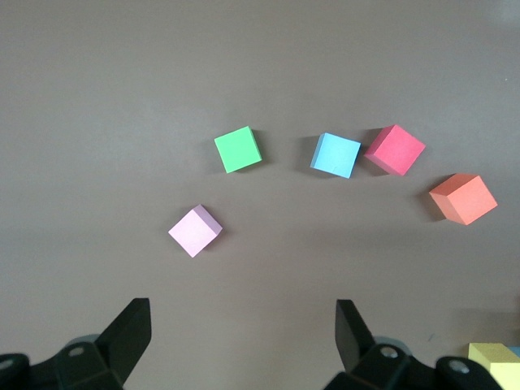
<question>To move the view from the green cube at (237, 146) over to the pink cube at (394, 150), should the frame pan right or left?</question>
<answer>right</answer>
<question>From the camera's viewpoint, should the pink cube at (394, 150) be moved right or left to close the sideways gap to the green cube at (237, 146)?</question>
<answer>left</answer>
